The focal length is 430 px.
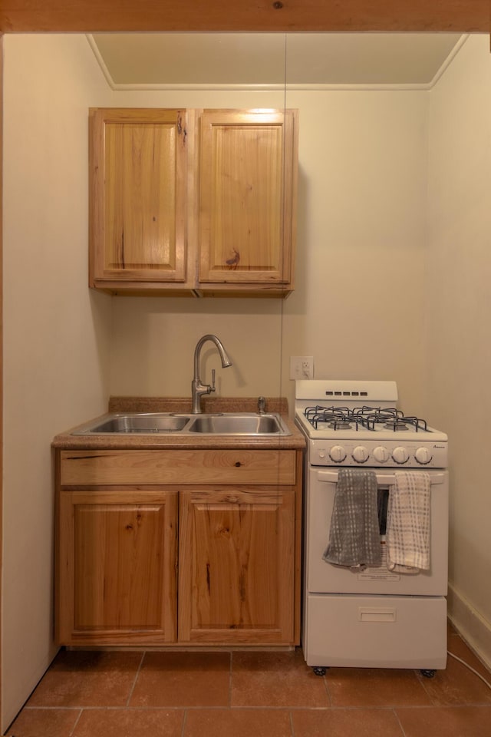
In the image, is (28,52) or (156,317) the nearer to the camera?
(28,52)

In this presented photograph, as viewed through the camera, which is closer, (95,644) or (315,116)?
(95,644)

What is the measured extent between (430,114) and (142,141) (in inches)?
58.2

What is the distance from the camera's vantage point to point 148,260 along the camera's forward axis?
190 centimetres

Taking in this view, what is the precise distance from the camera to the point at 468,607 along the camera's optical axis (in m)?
1.80

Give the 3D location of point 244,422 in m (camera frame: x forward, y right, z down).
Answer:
(2.15, -0.01, 0.27)

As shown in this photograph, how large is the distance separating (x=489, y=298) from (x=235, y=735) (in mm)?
1748

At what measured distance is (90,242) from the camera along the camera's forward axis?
189cm

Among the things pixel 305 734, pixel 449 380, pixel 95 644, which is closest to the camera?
pixel 305 734

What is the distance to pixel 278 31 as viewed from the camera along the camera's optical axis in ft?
2.87

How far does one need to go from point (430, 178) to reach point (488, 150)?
52 centimetres

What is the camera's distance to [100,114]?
187cm

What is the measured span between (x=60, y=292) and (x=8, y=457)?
2.10 ft

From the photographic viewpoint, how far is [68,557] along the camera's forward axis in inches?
62.7

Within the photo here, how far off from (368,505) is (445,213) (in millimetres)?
1428

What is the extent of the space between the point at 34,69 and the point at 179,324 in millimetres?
1188

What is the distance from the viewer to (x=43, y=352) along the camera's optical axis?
1.50m

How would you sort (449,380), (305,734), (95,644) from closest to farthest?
(305,734), (95,644), (449,380)

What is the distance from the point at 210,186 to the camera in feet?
6.20

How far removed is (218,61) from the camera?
204 cm

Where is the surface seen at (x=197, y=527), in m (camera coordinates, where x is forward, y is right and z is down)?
(1.62, -0.18, 0.59)

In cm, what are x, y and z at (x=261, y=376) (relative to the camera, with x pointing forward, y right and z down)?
(228, 8, 4)

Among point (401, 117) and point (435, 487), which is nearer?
point (435, 487)
